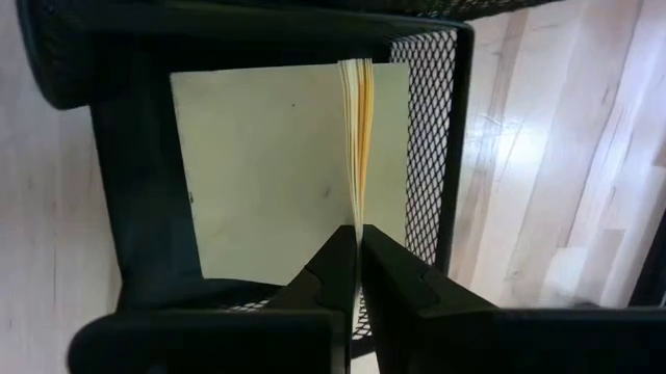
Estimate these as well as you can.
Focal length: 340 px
Input: Given the spot at pixel column 559, row 139 and the spot at pixel column 113, row 124, return the one farther from the camera.
Output: It would be the spot at pixel column 559, row 139.
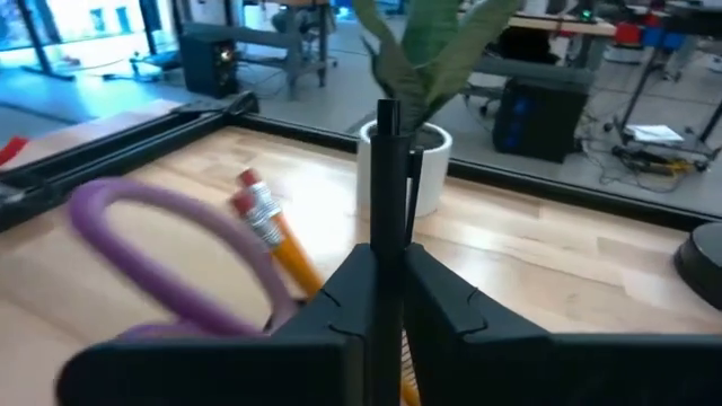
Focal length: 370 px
Input: Given the spot at pixel column 172, row 226 and the spot at pixel column 587, row 77, return the one farther from the camera.
Output: It would be the spot at pixel column 587, row 77.
